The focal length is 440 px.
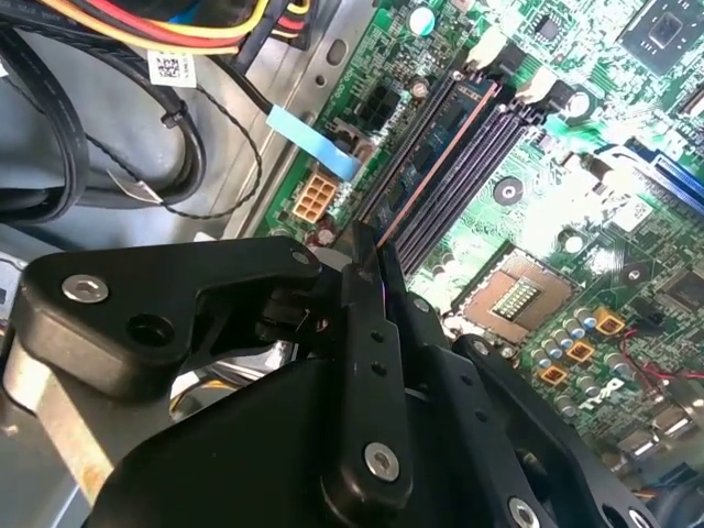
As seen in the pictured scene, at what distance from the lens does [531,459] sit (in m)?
0.09

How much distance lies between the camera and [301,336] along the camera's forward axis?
0.360 feet

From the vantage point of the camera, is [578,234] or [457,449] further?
[578,234]

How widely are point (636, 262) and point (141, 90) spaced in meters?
0.22

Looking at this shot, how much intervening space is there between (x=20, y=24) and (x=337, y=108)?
9.6cm

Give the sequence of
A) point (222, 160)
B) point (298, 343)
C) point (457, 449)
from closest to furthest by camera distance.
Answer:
1. point (457, 449)
2. point (298, 343)
3. point (222, 160)

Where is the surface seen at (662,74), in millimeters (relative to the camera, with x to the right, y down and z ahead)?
(110, -67, 153)

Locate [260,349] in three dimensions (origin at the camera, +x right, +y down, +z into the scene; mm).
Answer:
(-22, 21, 105)

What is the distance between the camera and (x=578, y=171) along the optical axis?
0.556ft

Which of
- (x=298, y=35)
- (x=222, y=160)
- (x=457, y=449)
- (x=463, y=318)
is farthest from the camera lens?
(x=463, y=318)

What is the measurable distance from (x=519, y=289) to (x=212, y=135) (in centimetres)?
14.9

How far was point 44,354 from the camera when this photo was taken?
0.212 ft

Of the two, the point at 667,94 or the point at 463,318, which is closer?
the point at 667,94

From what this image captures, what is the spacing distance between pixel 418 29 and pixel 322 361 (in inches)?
4.45

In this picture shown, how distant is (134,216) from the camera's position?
19.4cm

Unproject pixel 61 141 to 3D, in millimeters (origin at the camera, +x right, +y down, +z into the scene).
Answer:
(-102, -43, 151)

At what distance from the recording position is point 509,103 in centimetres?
14.8

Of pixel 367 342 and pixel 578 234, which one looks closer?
pixel 367 342

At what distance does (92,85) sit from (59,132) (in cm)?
3.1

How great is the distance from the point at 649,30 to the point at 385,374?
152mm

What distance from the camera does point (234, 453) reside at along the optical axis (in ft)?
0.20

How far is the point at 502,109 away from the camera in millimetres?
153

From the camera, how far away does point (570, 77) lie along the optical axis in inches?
6.03
